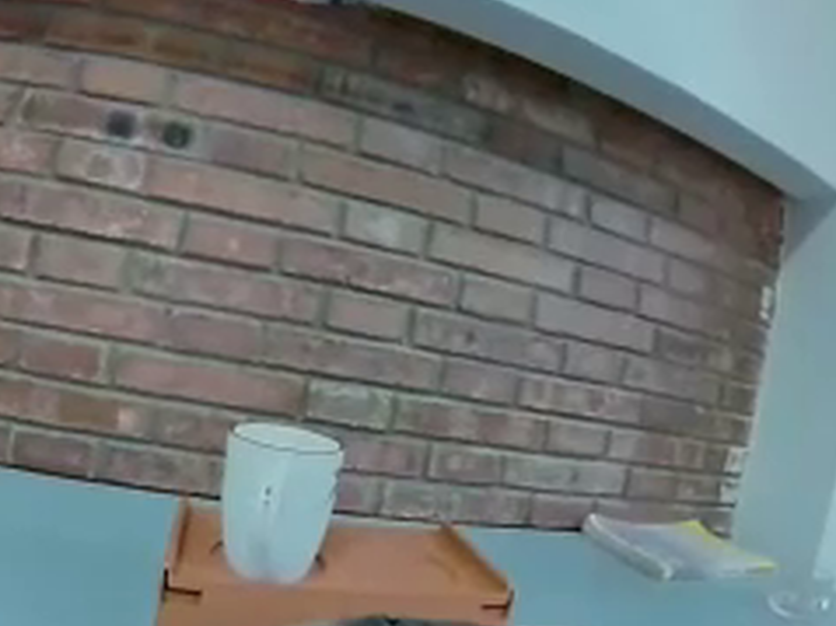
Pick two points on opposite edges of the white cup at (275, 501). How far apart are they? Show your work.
Actual size ≈ 6.7 cm
Endpoints: (223, 493), (330, 511)
Apparent size = √((330 − 223)² + (511 − 493)²) = 109 px
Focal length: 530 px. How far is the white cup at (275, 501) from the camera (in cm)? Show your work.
Depth = focal length × actual size ÷ apparent size = 530 × 6.7 ÷ 109 = 32.6 cm
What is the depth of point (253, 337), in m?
0.636
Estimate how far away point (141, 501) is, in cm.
57.9
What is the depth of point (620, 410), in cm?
78.6
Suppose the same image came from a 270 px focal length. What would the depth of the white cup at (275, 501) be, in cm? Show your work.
Depth = focal length × actual size ÷ apparent size = 270 × 6.7 ÷ 109 = 16.6 cm
